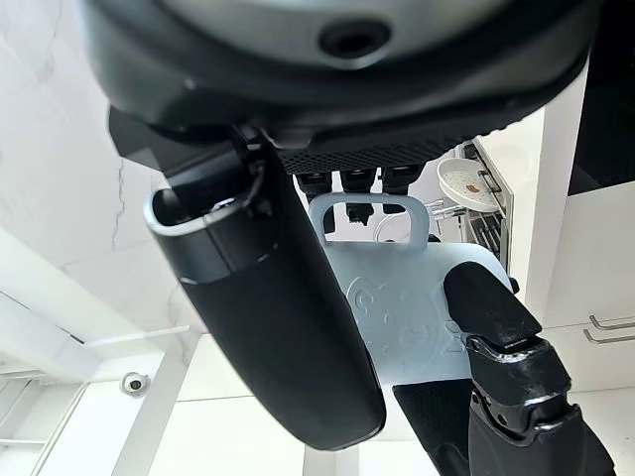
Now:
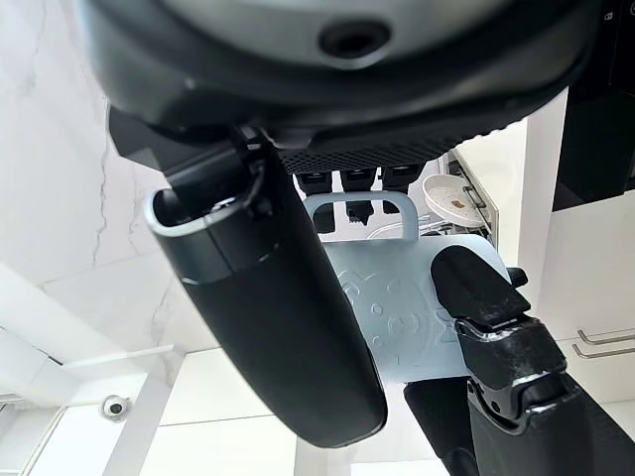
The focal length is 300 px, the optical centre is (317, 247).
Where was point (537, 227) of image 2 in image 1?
[551, 212]
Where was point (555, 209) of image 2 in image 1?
[570, 193]
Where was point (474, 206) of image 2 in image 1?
[489, 191]
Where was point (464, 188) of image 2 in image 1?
[480, 173]
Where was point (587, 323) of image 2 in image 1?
[599, 309]
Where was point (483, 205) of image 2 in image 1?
[498, 190]
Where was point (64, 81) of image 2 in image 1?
[82, 67]
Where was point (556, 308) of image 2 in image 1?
[568, 294]
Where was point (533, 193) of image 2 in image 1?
[549, 178]
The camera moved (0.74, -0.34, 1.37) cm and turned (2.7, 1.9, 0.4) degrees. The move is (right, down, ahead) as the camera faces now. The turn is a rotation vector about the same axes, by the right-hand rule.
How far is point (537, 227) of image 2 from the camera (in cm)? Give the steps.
In image 1: (551, 212)
Lens distortion: small
Without the rotation = (551, 212) rotated by (-2.7, -1.9, -0.4) degrees = (534, 225)
Disparity in x = 534 - 537 = -3 px, too small to triangulate
Estimated depth ≈ 44.1 cm
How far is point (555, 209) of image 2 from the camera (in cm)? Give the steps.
In image 1: (570, 193)
Lens distortion: small
Without the rotation = (570, 193) rotated by (-2.7, -1.9, -0.4) degrees = (551, 207)
Disparity in x = 551 - 555 = -4 px, too small to triangulate
Estimated depth ≈ 43.9 cm
